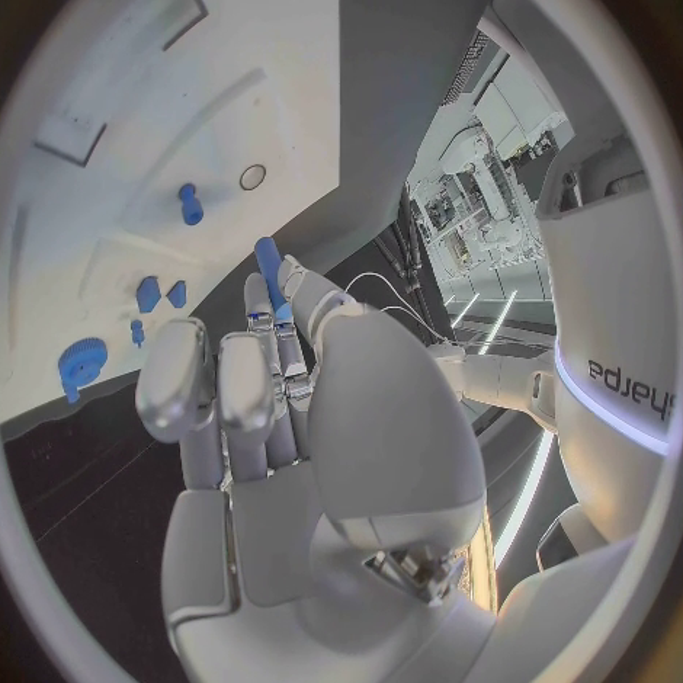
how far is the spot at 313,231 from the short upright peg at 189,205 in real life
9.4 inches.
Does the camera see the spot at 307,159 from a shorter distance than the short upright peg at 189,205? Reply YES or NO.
NO.
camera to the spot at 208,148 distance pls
3.1 inches.
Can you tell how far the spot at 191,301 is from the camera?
8.2 inches.
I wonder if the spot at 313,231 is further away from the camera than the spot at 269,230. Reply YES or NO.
YES.
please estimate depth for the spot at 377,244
25.5 inches.
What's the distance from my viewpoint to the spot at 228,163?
3.9 inches.
